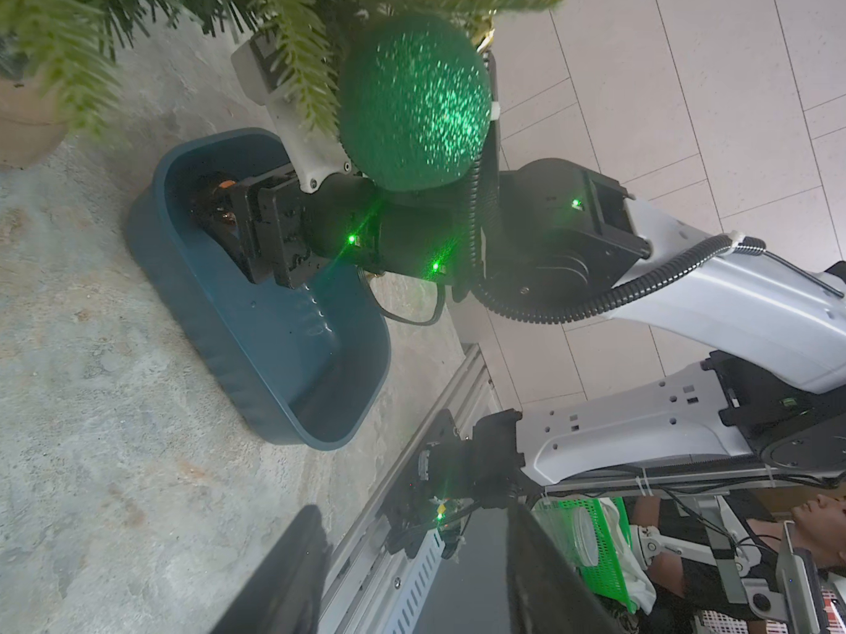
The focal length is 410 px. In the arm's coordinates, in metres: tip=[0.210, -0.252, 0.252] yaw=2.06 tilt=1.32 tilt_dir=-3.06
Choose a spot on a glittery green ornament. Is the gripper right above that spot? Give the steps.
Glittery green ornament: at (416, 94)
Where the gripper would land: (4, 562)
Error right in the image ~ -0.021 m, ignoring height (the point only appears right of the landing spot because of the viewpoint)
Error up in the image ~ 0.123 m
Image right, in the arm's axes = (cos(yaw), sin(yaw)) = (cos(2.06), sin(2.06)) = (-0.470, 0.883)
Image up, in the arm's axes = (-sin(yaw), cos(yaw)) = (-0.883, -0.470)
Move = error right * image right + error up * image up = -0.021 * (-0.470, 0.883) + 0.123 * (-0.883, -0.470) = (-0.099, -0.076) m
Goal = tip + move = (0.210, -0.252) + (-0.099, -0.076) = (0.111, -0.328) m
Distance to move = sqrt((-0.099)**2 + (-0.076)**2) = 0.125 m
Lined up (within 0.02 m)? 0.125 >= 0.02, so no
